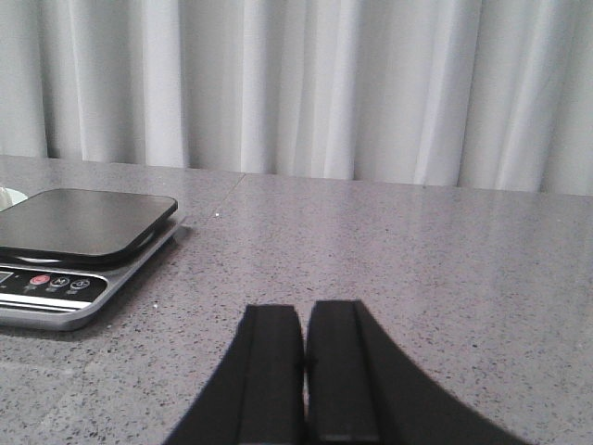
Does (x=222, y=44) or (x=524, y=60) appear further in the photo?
(x=222, y=44)

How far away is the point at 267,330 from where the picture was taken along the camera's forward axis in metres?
0.093

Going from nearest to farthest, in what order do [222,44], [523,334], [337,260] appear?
[523,334] < [337,260] < [222,44]

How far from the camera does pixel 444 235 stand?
1.663ft

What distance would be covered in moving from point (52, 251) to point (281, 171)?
0.456 metres

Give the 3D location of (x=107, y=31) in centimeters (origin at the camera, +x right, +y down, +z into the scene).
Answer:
(-28.7, -27.6, 70.7)

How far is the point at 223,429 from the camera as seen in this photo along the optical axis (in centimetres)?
6.4

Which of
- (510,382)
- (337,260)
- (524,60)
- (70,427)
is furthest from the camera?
(524,60)

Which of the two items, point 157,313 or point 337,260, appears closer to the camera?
point 157,313

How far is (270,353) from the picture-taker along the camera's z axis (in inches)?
3.33

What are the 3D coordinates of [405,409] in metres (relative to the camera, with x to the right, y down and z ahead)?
(0.016, 0.028, 0.066)

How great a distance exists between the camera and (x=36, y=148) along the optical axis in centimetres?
76.5

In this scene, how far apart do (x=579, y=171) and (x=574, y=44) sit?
188 mm

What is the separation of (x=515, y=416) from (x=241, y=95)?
0.586 meters

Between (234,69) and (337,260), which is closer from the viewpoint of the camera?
(337,260)

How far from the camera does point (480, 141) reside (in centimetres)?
69.5

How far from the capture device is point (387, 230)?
51.2 centimetres

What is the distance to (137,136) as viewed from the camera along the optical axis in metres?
0.775

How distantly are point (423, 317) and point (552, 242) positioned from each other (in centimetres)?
25.0

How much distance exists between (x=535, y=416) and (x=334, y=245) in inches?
9.68

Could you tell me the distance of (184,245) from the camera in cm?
44.5

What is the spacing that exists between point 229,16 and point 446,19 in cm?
31.2

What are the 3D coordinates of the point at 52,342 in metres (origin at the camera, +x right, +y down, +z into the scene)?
(-0.152, 0.082, 0.290)
